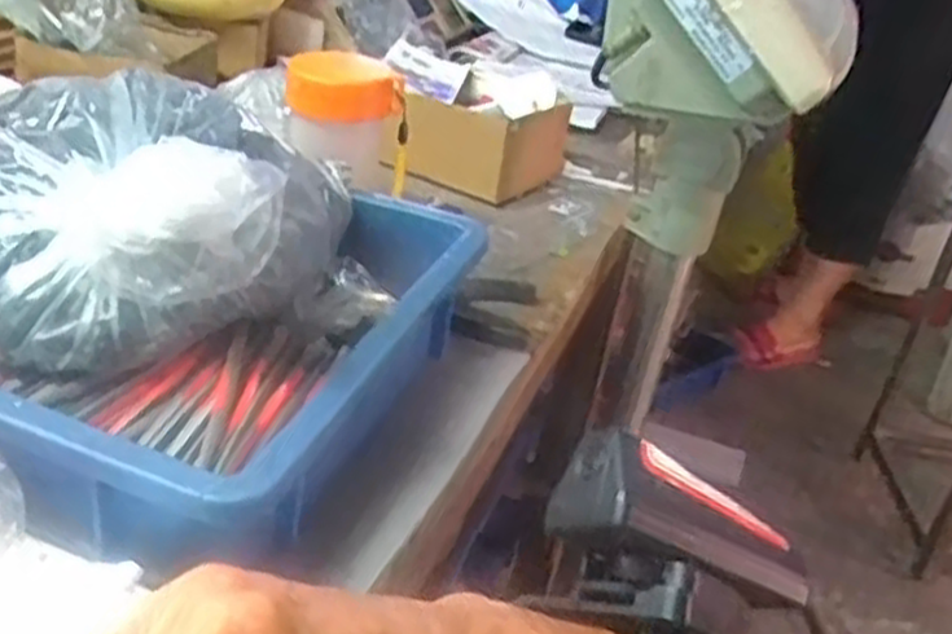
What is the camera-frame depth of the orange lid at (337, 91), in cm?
67.0
